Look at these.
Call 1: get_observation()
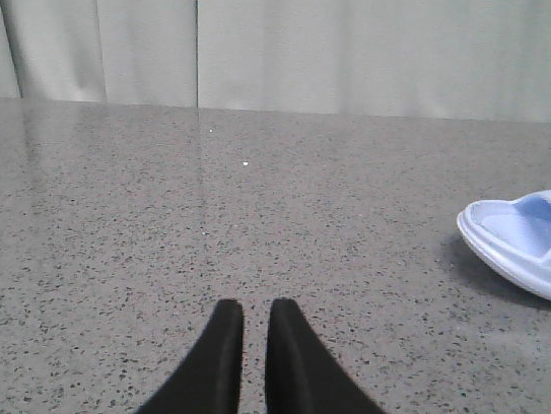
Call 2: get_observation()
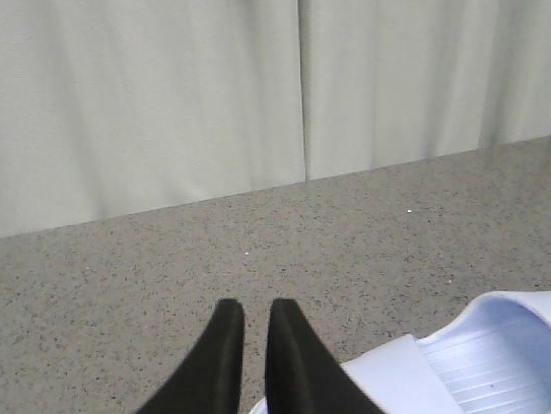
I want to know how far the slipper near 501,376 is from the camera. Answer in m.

0.323

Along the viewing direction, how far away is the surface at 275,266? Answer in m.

0.491

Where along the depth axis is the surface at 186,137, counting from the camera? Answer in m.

0.557

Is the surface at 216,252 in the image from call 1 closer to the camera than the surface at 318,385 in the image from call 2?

No

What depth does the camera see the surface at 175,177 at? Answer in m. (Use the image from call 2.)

0.579

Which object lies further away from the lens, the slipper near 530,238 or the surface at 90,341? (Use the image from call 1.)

slipper near 530,238

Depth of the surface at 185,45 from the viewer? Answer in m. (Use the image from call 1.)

0.598

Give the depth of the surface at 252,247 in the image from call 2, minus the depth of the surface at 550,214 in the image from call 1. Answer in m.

0.211

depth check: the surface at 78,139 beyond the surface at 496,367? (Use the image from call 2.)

Yes

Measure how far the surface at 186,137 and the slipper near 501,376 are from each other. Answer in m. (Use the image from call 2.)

0.383

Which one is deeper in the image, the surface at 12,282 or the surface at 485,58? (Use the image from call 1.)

surface at 485,58

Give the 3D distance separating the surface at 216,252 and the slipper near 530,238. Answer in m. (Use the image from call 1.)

0.184

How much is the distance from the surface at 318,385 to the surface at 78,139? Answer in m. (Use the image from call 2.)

0.497

